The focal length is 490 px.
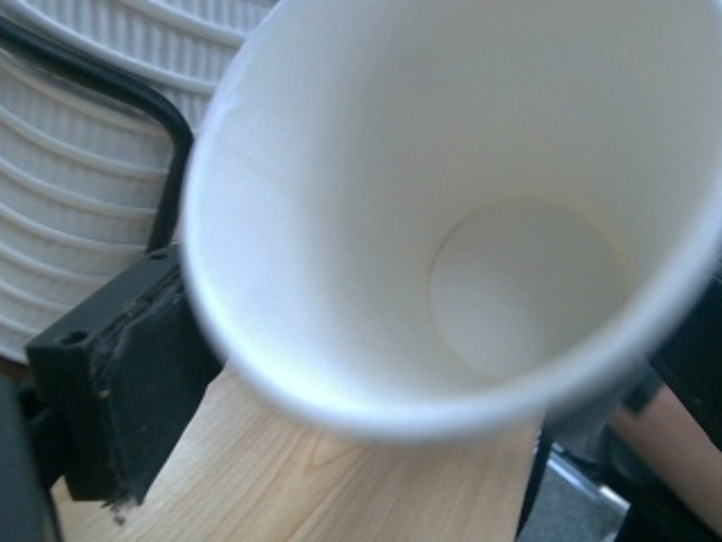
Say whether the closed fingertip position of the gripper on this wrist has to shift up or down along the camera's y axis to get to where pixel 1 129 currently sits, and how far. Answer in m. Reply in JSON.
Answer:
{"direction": "up", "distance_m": 0.034}

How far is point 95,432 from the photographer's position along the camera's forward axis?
68 millimetres

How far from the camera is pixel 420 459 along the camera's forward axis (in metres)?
0.249

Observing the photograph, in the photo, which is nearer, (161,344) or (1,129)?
(161,344)

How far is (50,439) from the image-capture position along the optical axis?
0.218 ft

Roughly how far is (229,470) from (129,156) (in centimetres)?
12.6

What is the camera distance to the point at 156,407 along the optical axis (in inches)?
3.05

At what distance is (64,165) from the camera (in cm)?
14.4

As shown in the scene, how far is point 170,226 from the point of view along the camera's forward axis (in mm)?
155

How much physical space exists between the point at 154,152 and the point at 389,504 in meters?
0.174

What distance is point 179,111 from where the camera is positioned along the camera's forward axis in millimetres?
135

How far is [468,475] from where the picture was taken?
0.835 feet

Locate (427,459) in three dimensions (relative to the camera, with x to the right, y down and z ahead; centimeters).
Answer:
(3.5, 9.8, 25.1)

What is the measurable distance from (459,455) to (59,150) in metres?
0.226

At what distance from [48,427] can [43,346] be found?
11mm

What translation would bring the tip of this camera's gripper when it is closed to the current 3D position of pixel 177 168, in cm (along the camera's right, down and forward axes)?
(-6.6, -2.4, 3.6)

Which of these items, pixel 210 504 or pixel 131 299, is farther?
pixel 210 504

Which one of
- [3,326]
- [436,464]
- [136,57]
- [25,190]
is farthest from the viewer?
[436,464]

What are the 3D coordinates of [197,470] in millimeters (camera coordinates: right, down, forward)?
(-63, 77, 195)

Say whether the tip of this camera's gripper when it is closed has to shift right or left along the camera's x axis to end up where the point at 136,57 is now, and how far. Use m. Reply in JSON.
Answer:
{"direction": "left", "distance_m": 0.070}

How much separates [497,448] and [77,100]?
0.259 m

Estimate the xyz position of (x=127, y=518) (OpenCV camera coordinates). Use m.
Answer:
(-0.078, 0.084, 0.172)

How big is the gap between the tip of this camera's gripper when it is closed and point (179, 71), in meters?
0.082

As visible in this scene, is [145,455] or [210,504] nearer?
[145,455]

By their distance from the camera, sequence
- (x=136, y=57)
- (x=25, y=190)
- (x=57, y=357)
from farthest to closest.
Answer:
(x=25, y=190) > (x=136, y=57) > (x=57, y=357)

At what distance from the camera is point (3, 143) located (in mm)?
145

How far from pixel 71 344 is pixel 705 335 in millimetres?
92
